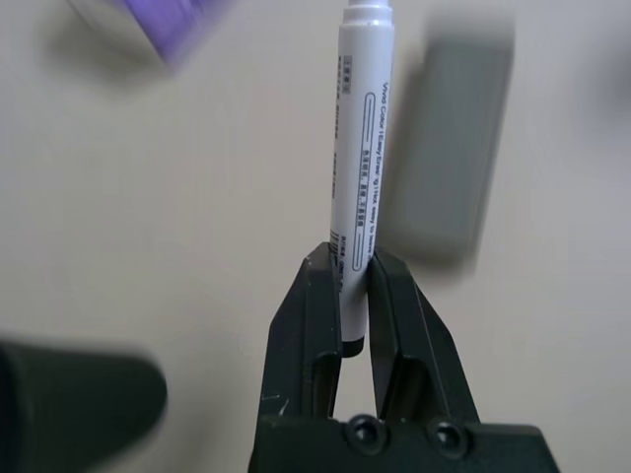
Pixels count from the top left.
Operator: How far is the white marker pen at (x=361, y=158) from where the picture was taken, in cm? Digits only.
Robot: 10.3
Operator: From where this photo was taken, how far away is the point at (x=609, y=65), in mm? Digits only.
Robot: 279
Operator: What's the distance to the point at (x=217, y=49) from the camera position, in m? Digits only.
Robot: 0.328
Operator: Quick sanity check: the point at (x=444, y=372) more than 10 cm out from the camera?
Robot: No
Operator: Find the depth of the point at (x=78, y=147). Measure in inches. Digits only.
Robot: 12.6
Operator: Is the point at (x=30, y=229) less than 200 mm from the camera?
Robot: No
